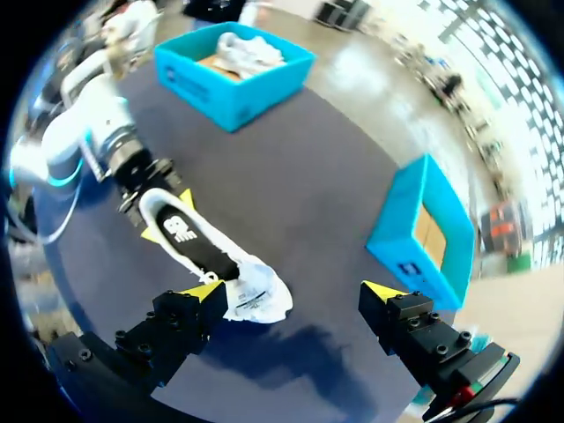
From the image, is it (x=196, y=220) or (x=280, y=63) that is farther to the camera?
(x=280, y=63)

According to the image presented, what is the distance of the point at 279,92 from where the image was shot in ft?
1.31

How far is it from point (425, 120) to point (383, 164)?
359.0cm

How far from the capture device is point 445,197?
0.45 metres

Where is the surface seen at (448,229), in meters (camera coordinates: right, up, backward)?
(0.572, -0.048, -0.516)

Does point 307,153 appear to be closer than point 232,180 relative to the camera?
No

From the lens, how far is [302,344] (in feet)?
1.03

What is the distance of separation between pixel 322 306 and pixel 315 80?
2.30m

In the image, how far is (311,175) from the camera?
1.368 feet

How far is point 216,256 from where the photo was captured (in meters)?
0.28

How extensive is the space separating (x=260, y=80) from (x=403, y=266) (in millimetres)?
509

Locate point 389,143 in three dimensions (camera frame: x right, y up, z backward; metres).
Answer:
(1.112, 0.864, -1.862)

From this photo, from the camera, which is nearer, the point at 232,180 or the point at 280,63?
the point at 232,180

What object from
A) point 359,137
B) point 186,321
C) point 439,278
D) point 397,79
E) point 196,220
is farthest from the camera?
point 397,79

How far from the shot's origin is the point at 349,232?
0.41m

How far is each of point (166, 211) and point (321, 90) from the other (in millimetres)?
2120

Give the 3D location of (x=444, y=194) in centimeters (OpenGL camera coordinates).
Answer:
(47.8, 7.1, -44.6)

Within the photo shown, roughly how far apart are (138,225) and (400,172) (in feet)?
2.15

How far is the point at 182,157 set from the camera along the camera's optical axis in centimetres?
33.2

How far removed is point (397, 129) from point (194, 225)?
8.769ft

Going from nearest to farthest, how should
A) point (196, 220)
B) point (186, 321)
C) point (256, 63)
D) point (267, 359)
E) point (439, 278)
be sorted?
point (186, 321) < point (196, 220) < point (267, 359) < point (439, 278) < point (256, 63)

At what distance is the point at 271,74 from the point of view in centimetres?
30.4

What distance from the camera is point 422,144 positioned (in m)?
2.23
